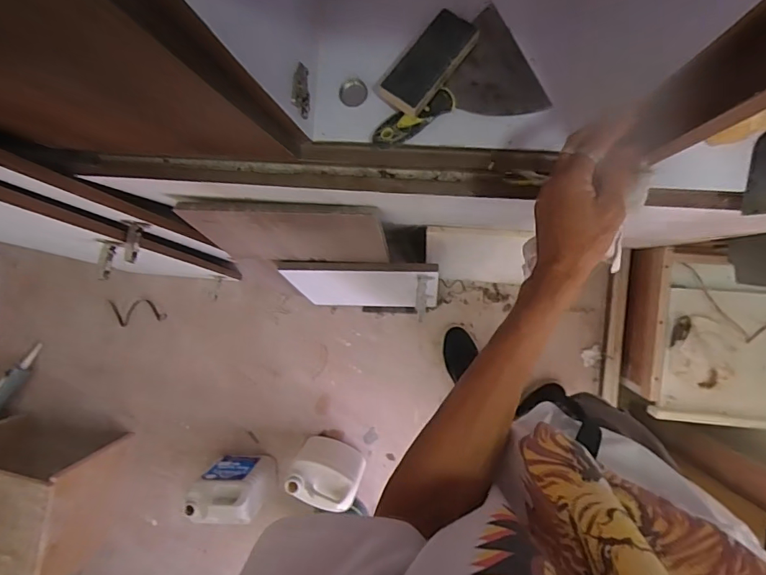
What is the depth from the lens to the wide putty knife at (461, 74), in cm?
57.7
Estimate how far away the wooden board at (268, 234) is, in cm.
90.5
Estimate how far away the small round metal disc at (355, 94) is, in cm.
59.7
